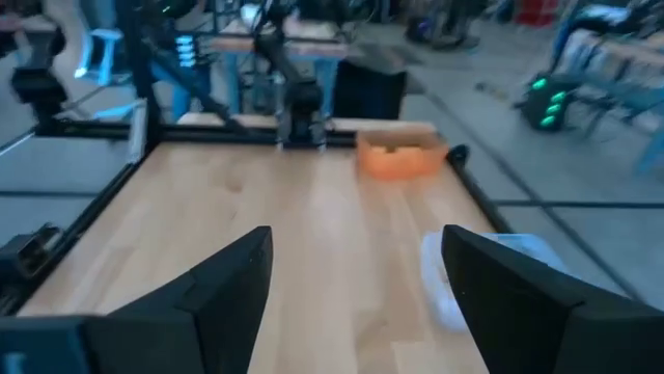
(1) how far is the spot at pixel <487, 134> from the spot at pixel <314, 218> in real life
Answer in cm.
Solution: 302.0
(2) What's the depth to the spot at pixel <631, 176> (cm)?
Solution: 270.2
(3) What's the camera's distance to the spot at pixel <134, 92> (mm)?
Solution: 761
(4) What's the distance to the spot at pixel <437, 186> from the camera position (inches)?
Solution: 29.2
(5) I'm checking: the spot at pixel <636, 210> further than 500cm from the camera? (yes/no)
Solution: No
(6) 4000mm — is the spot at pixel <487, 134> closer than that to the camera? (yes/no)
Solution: Yes
